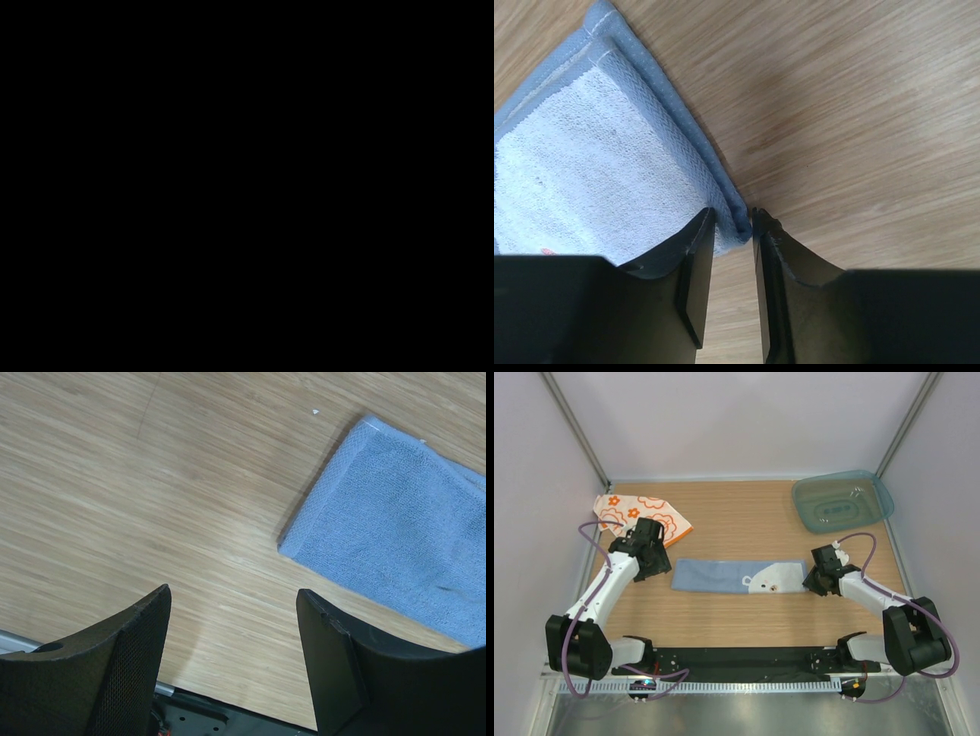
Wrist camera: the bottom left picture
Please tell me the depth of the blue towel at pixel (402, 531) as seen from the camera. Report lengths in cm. About 24.1cm.
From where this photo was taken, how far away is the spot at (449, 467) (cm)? It's about 22.0cm away.
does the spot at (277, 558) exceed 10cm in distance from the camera Yes
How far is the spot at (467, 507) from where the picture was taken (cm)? Roughly 23.3cm.
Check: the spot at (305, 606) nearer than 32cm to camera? Yes
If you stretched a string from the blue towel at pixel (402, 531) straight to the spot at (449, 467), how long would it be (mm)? I get 56mm.
